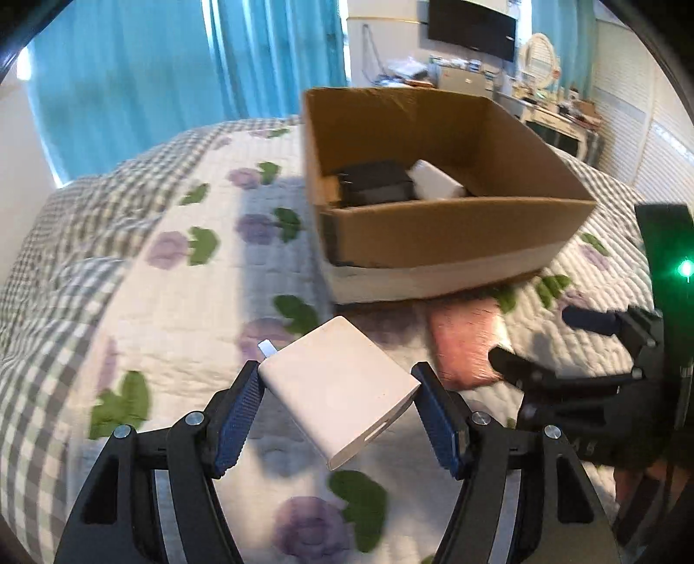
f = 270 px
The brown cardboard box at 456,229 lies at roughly 4.7in from the camera.
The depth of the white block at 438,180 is 9.1in.
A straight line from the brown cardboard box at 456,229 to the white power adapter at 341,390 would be 3.6in long.
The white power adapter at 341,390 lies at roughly 3.8in from the camera.
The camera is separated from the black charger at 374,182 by 8.5in.
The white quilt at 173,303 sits 5.8in from the camera.
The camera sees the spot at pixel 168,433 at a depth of 2.4in.
